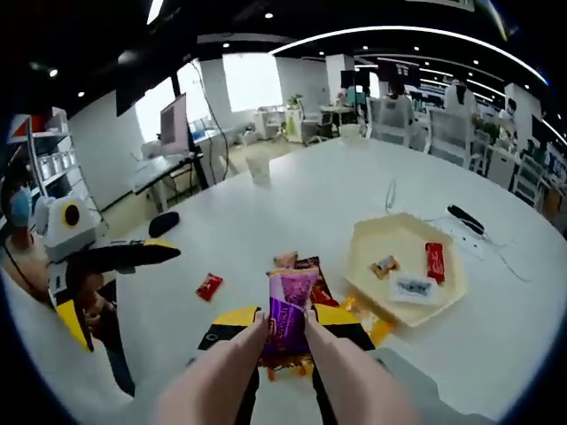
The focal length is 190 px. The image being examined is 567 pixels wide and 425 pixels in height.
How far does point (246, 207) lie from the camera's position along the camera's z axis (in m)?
0.45

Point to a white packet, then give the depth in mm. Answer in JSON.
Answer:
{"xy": [412, 287], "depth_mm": 203}

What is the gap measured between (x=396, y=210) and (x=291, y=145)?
360.5 centimetres

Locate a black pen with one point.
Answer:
(465, 219)

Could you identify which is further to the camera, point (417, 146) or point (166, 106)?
point (417, 146)

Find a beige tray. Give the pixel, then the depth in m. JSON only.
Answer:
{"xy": [368, 232], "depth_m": 0.303}

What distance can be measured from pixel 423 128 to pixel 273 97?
169.78 inches

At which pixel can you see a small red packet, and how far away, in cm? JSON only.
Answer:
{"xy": [209, 286], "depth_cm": 25.9}

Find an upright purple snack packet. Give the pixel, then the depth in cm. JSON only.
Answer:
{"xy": [287, 314], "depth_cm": 10.6}

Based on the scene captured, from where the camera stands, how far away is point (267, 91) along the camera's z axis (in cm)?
439.3

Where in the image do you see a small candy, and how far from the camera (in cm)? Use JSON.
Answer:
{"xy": [384, 266], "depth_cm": 24.7}

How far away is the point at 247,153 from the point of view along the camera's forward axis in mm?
3614

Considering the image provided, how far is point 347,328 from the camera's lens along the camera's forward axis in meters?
0.08

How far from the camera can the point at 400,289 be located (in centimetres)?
20.6

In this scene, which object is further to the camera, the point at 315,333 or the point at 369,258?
the point at 369,258

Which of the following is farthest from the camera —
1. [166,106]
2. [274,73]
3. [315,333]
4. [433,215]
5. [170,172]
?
[274,73]

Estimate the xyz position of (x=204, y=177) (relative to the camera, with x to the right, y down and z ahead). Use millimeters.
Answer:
(-392, -197, 816)

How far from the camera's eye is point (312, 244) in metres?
0.32

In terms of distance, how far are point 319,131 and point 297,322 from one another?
3970 millimetres

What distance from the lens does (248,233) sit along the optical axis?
0.37 m

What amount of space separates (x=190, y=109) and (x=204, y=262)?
15.249 feet

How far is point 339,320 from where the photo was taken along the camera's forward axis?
8.7cm

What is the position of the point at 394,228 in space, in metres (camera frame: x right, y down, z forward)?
(0.200, 0.019, 0.306)
